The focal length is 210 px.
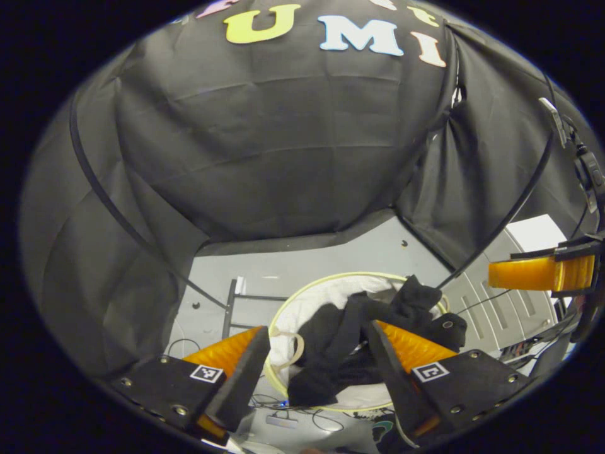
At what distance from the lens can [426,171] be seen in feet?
3.413

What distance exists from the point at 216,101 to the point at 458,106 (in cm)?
124.8

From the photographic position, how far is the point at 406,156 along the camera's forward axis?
901mm

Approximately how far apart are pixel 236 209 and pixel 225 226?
0.480 ft

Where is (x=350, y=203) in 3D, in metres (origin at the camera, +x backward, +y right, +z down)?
(-1.041, 0.251, -0.140)

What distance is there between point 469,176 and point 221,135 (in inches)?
51.11

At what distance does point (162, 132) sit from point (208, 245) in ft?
2.651

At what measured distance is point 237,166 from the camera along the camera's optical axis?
79.6 centimetres

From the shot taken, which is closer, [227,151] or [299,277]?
[227,151]

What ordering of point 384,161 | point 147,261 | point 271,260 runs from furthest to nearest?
point 271,260, point 384,161, point 147,261

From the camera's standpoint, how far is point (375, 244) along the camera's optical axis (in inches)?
43.54

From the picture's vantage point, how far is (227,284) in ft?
3.190

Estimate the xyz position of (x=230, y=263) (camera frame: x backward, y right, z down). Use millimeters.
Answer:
(-1069, -409, 229)

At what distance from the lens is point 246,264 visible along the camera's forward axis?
1.059 meters

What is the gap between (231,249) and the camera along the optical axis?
1127 mm

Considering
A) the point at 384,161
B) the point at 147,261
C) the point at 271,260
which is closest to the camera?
the point at 147,261

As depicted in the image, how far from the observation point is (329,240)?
113.8 centimetres

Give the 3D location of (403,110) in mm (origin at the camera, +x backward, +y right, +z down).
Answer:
(-677, 436, -598)

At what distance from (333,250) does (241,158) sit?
71.5cm

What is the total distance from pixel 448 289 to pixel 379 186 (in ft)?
2.333

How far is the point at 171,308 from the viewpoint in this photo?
81.3 centimetres

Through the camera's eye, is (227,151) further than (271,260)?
No

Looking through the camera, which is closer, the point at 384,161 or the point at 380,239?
the point at 384,161
